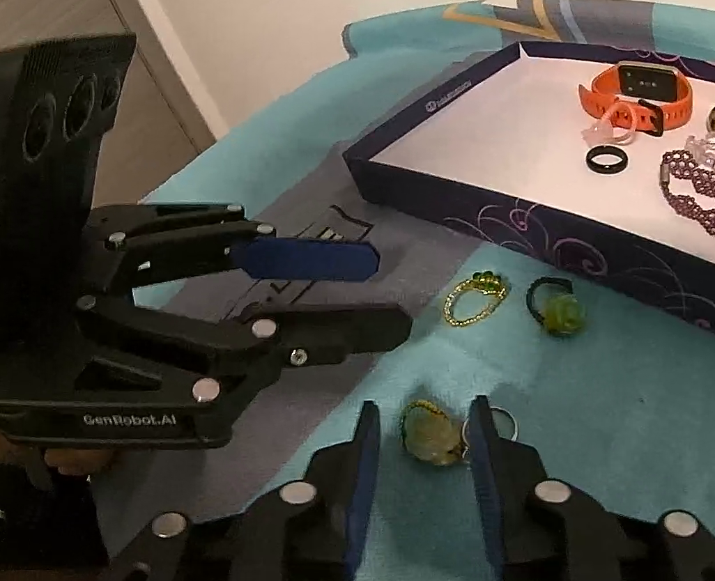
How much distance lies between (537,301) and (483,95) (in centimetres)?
18.4

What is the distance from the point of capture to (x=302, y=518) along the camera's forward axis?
2.85 inches

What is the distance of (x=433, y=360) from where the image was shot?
15.4 cm

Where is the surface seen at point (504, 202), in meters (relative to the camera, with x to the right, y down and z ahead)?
(0.054, -0.034, 0.151)

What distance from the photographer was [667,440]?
0.312 feet

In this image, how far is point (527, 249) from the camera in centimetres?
16.2

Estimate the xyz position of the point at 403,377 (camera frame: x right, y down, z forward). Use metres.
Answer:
(0.016, 0.032, 0.154)

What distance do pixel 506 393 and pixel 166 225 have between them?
148 millimetres

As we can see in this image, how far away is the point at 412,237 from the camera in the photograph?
0.673 feet

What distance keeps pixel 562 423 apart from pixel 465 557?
50 mm

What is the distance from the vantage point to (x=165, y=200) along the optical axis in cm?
41.8

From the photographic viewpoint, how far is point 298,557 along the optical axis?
2.55 inches

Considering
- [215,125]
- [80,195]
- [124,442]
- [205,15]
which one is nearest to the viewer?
[124,442]

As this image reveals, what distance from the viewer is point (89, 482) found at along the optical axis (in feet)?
0.613

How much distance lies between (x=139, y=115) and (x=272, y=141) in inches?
42.63

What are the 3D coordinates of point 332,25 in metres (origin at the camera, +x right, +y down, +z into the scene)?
(-0.056, -0.426, 0.595)

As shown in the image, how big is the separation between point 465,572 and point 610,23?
1.327 feet

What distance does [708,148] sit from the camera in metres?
0.152

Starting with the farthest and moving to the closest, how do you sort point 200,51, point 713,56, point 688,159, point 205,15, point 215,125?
point 215,125
point 200,51
point 205,15
point 713,56
point 688,159

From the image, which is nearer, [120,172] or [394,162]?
[394,162]

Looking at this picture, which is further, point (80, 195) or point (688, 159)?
point (688, 159)

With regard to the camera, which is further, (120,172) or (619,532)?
(120,172)

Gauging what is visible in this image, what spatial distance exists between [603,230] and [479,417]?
7.4 centimetres
